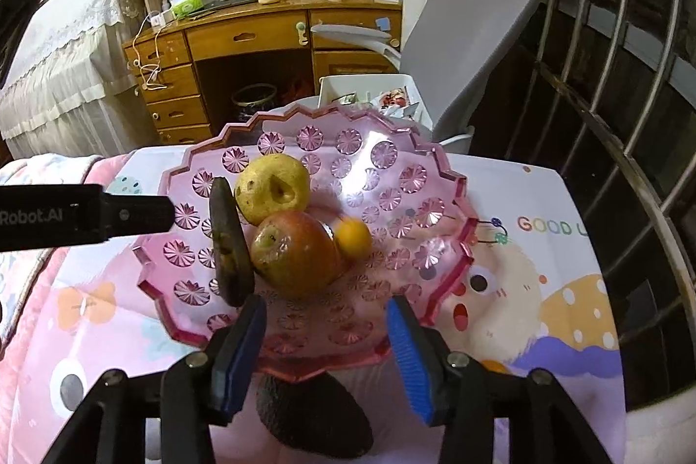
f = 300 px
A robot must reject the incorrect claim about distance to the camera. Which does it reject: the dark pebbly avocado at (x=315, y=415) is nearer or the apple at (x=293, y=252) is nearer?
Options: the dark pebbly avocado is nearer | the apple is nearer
the apple is nearer
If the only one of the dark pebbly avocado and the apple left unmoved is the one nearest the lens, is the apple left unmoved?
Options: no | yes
no
